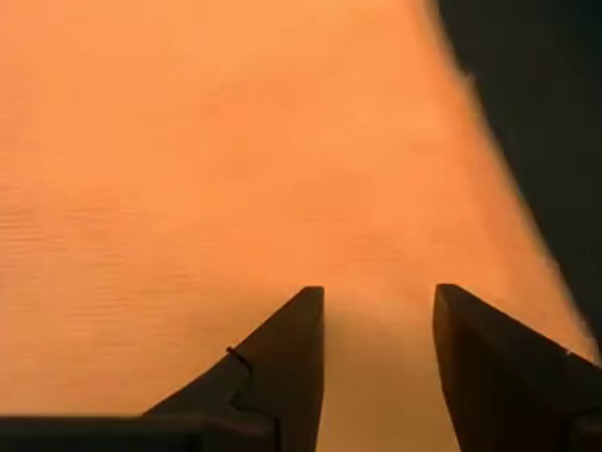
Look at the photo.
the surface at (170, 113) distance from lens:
5.4 inches.
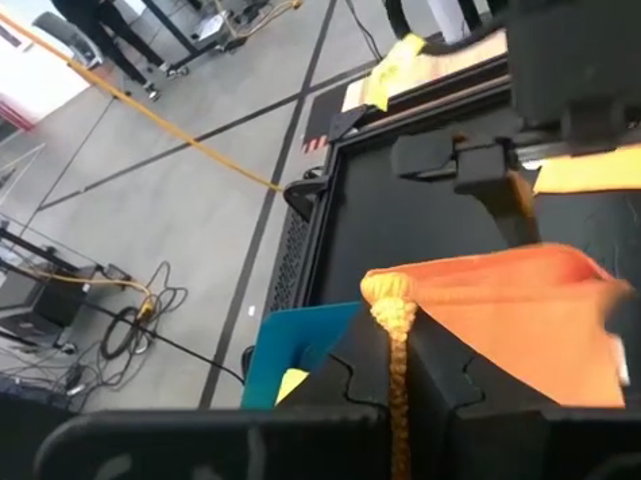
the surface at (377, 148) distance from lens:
24.9 inches.
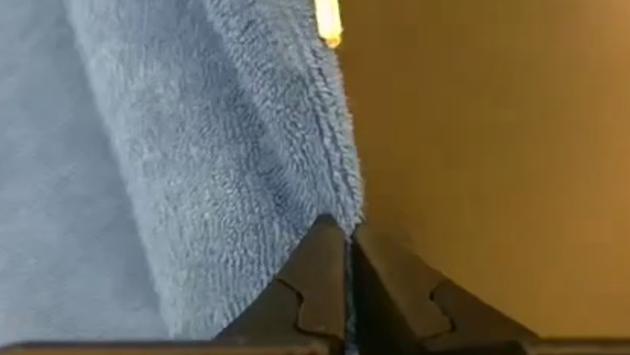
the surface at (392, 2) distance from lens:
6.0 inches.
